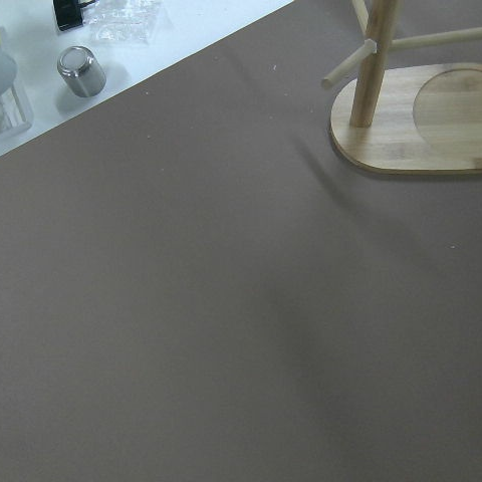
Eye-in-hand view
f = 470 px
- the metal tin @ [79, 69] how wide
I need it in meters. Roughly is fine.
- about 0.06 m
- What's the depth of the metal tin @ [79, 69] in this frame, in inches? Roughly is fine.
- about 26 in
